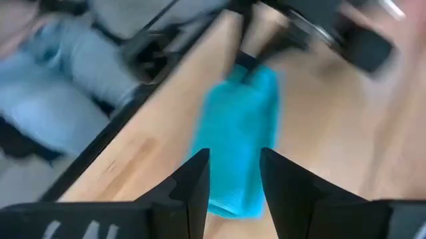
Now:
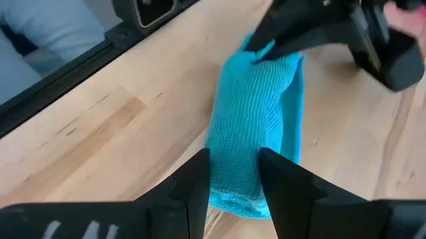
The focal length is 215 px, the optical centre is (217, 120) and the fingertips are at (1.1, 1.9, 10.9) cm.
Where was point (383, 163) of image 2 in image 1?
[374, 155]
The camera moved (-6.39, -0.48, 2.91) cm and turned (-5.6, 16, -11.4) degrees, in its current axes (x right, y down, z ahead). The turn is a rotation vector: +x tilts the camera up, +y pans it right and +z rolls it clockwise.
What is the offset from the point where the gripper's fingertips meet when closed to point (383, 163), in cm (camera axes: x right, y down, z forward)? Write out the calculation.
Match in image 1: (374, 155)
Lens distortion: small
With the camera's turn undone = (374, 155) rotated by (5.6, -16, 11.4) degrees = (288, 151)
Shift in x = 288 - 383 = -95 px
Pixels from centre = 288 - 217 = 71 px
Depth = (focal length * move right - pixels from centre * move ahead) / shift = (215 * (-6.39) - 71 * 2.91) / (-95) = (-1373.85 - 206.61) / (-95) = -1580.46 / (-95) = 16.6 cm
Right of the camera = (x - centre x) * depth / focal length = (383 - 217) * 16.6 / 215 = 12.8 cm
Down from the camera = (y - centre y) * depth / focal length = (163 - 120) * 16.6 / 215 = 3.3 cm
From the fingertips = (right, down, depth) - fingertips = (12.8, 3.3, 16.6) - (1.1, 1.9, 10.9) = (11.7, 1.4, 5.7) cm
Between the fingers? no
